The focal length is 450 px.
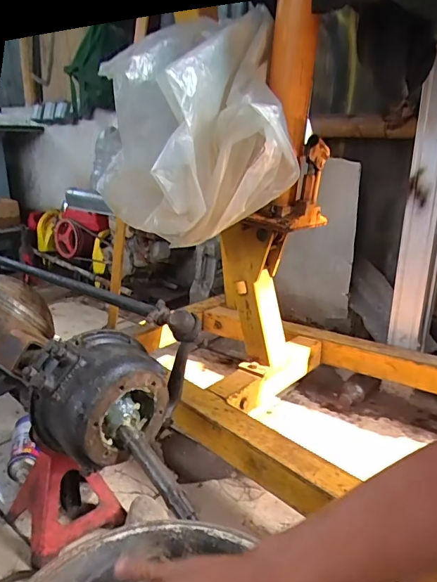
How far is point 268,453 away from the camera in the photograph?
0.79 meters

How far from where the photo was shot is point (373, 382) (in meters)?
1.25

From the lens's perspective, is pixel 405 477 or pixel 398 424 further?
pixel 398 424

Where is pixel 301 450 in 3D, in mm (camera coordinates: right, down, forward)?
(146, 281, 786)

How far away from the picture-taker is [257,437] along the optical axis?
0.82 metres

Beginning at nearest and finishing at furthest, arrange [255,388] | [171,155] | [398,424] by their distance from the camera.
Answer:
[171,155] → [255,388] → [398,424]

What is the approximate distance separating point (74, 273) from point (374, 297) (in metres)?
1.29

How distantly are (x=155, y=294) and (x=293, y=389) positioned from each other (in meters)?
0.96

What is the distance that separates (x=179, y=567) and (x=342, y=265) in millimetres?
1383

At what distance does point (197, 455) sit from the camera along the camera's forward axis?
3.400ft

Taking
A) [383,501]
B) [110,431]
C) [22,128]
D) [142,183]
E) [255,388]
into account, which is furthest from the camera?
[22,128]

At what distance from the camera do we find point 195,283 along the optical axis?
1.77 meters

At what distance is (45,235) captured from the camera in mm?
2191

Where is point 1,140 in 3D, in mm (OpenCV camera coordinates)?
(-1095, -760, 2257)

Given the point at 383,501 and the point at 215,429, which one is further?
the point at 215,429

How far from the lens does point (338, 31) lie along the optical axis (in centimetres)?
117.3

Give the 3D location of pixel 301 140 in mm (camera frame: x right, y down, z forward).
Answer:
(165, -298, 888)

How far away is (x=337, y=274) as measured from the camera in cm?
164.4

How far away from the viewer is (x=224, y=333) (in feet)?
4.60

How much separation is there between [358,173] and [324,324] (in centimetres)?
60.0

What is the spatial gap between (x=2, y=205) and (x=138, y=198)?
1794 millimetres

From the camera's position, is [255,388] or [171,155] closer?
[171,155]

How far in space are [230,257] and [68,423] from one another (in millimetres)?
563
